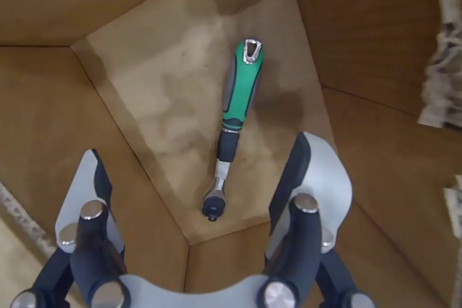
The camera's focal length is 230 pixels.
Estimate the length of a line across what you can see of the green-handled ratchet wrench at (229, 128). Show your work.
Actual span ≈ 20.0 cm
Edge pixels: (207, 218), (252, 39)
Span in the image = √((252 − 207)² + (218 − 39)²) = 185 px
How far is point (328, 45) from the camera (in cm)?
18.4
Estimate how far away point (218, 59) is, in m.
0.23
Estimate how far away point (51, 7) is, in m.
0.14
